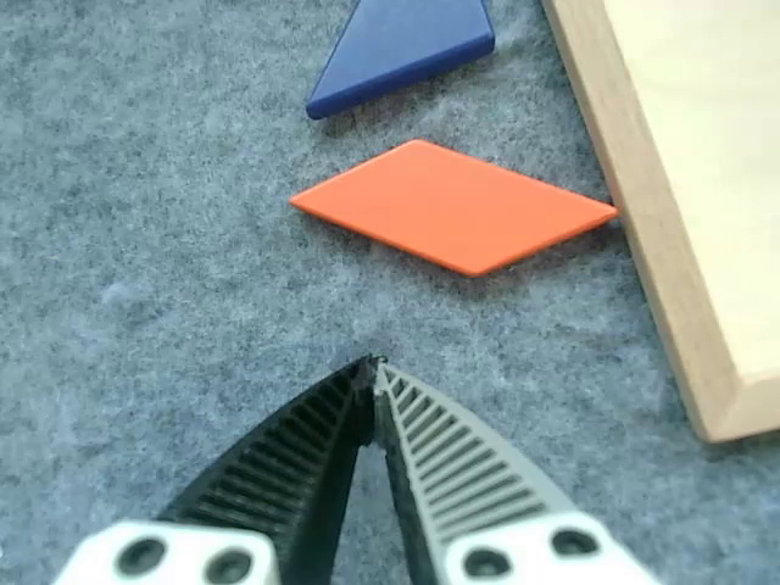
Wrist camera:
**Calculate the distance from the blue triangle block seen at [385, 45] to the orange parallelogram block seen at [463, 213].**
Best guess: 4.4cm.

